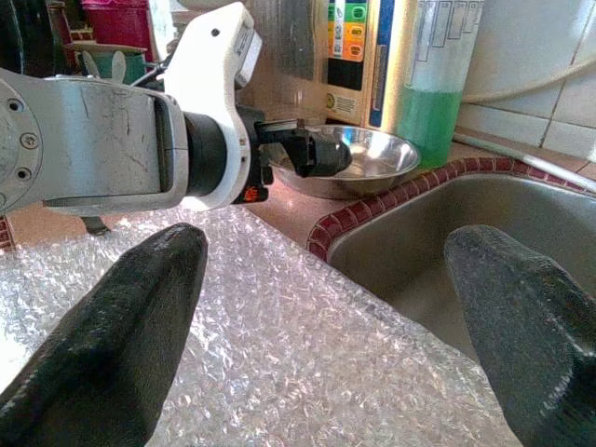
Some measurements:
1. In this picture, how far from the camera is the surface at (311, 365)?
163 mm
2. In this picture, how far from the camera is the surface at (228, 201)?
213 mm
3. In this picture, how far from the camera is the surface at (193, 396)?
150 mm
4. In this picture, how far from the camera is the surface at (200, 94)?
203 mm
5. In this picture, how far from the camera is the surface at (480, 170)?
426 mm
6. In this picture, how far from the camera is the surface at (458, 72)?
358 mm
